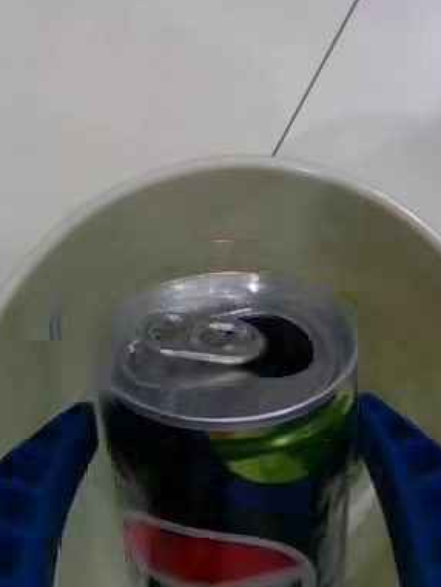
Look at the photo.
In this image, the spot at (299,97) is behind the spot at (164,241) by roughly 8.7 inches.
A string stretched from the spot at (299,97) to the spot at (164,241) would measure 11.0 inches.
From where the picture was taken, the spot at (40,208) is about 20.3 inches away.
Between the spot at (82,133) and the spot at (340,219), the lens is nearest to the spot at (340,219).
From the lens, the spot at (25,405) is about 10.6 inches away.
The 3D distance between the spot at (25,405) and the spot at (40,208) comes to 11.1 inches.
